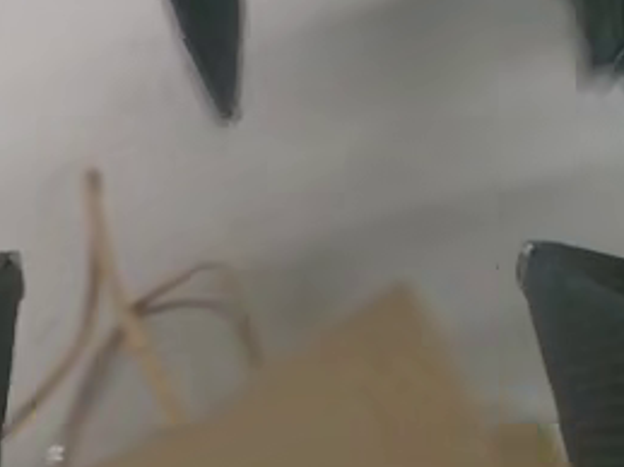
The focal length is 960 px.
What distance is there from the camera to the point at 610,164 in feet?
0.873

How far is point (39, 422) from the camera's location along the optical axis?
28.1 centimetres

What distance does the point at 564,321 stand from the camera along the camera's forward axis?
0.323ft

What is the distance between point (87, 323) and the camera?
29.6cm

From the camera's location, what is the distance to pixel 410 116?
0.984 ft

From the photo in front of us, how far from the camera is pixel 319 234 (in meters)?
0.285

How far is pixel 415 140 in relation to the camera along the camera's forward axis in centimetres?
29.3

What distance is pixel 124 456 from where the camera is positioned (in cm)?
26.3

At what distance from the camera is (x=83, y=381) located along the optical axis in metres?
0.284
